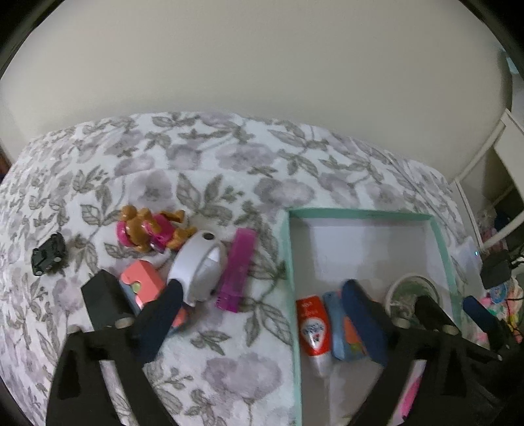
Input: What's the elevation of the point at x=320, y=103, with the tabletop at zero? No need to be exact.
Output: 4 centimetres
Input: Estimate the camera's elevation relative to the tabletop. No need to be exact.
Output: 18 centimetres
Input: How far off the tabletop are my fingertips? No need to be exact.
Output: 5 centimetres
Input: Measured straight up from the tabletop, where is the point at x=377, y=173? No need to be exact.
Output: 0 centimetres
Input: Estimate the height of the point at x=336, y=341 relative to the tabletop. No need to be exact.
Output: 2 centimetres
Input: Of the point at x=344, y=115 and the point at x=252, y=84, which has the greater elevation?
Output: the point at x=252, y=84
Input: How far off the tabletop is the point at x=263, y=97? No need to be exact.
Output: 3 centimetres
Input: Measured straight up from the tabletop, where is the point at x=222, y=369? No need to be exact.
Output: 0 centimetres
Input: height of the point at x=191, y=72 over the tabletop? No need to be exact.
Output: 7 centimetres
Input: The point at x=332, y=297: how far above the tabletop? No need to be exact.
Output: 2 centimetres
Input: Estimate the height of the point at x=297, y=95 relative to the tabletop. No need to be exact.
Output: 5 centimetres
